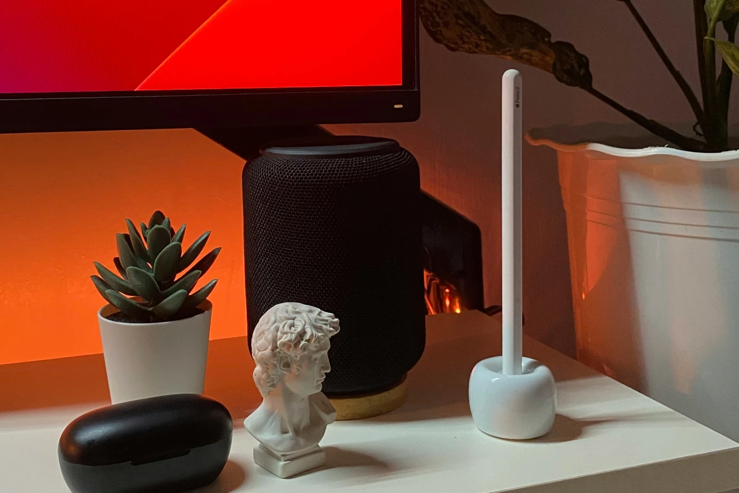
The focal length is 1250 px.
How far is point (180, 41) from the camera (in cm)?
69.0
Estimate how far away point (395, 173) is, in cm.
64.0
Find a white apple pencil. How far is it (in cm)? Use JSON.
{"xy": [511, 373], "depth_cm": 60.7}
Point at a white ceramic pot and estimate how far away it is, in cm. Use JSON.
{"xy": [155, 356], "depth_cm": 62.3}
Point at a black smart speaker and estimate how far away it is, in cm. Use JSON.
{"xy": [340, 251], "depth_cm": 62.6}
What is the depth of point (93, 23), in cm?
67.8
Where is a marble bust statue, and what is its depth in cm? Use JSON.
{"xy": [291, 388], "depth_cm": 56.9}
